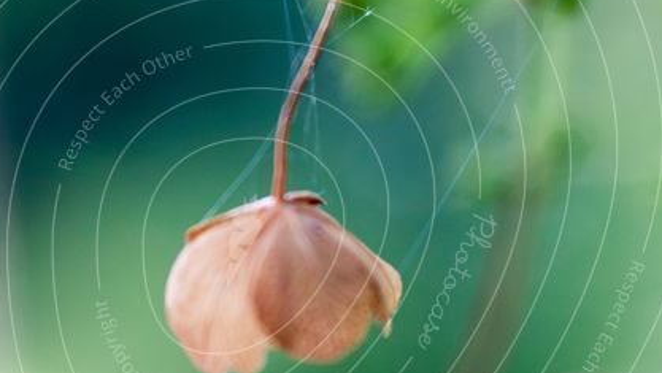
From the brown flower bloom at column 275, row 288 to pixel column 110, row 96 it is 6.3 cm.
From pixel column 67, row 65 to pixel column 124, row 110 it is 0.9 cm.
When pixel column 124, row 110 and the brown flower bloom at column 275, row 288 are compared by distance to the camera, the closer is the brown flower bloom at column 275, row 288.
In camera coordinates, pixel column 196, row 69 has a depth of 20.6 cm.
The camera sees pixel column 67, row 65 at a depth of 21.1 cm.
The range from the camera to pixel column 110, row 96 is 20.9 cm.
